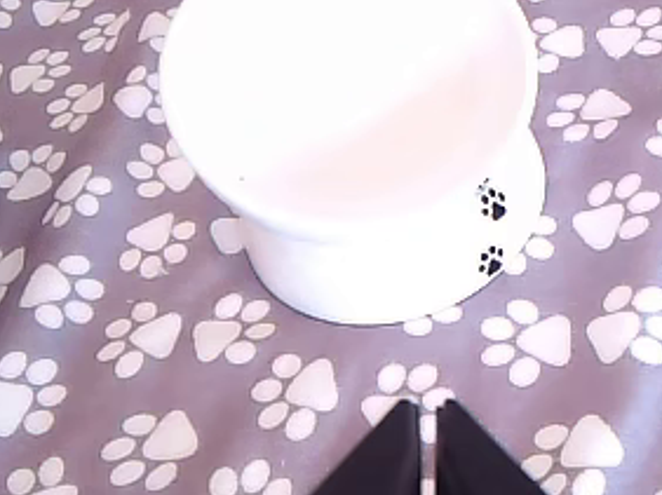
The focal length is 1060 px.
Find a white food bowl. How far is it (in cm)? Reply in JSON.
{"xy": [350, 64], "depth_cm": 40.1}
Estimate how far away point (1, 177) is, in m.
0.479
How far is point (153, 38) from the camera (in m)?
0.513
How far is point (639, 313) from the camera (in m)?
0.361
